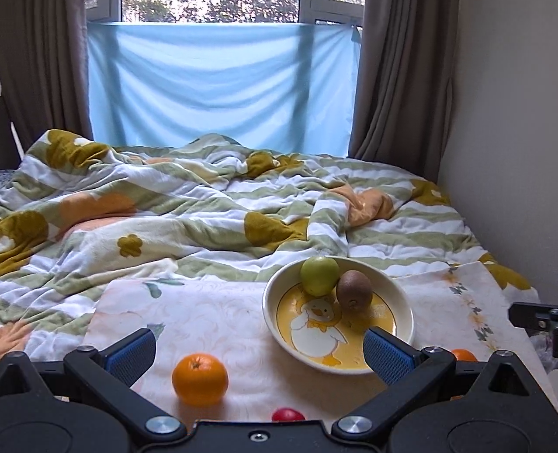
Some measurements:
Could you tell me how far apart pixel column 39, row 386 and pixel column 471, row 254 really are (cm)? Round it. Around 102 cm.
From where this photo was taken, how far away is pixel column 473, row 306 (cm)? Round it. Around 45 cm.
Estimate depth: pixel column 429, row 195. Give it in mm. Around 1172 mm.
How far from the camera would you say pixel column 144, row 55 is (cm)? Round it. Around 130 cm.
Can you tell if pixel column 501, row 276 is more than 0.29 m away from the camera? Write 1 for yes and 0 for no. 1
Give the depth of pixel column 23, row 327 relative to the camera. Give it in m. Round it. Around 0.53 m.
